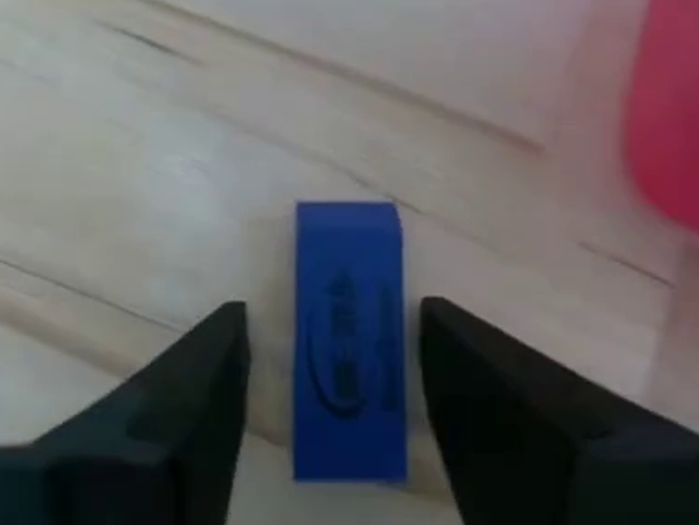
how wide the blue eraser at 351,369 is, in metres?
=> 0.019 metres
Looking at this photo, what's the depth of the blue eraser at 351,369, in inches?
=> 4.1 inches
